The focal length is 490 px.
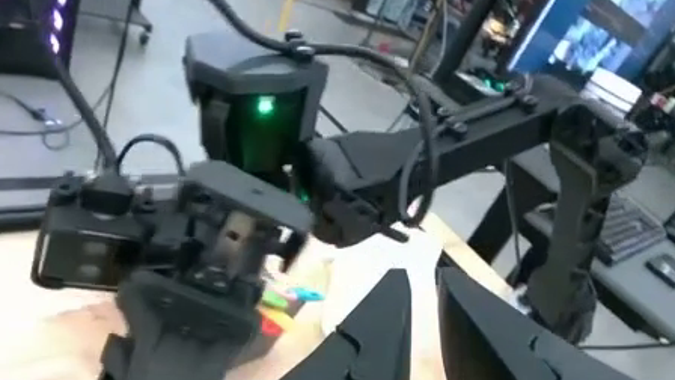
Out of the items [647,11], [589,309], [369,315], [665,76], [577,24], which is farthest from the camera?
[665,76]

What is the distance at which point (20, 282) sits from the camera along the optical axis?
0.471 meters

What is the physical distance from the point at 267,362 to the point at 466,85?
85.5cm

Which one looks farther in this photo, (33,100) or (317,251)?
(33,100)

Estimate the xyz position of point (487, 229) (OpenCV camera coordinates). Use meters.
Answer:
(0.326, 0.087, 1.036)

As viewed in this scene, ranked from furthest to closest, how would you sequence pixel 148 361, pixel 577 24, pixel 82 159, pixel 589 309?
pixel 82 159
pixel 577 24
pixel 589 309
pixel 148 361

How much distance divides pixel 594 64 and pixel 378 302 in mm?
1255

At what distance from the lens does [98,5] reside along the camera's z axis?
3.295m

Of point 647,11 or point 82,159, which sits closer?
point 647,11

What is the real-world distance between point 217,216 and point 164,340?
0.058 meters

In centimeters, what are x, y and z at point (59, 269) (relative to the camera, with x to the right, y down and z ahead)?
(-13.5, 3.9, 24.6)

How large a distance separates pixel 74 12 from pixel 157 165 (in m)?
0.970

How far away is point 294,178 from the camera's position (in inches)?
12.49

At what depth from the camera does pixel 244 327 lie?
21.9 centimetres

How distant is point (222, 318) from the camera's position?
21.6cm

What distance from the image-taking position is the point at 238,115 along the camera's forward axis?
10.86 inches

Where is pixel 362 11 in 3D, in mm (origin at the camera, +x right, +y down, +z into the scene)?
(280, -1947, 5345)

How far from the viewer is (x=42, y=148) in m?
2.102

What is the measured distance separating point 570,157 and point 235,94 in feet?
0.972

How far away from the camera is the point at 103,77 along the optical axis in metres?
2.799

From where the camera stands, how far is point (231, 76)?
0.261 m

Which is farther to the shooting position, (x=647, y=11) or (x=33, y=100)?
(x=33, y=100)

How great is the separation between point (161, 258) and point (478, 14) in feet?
3.364
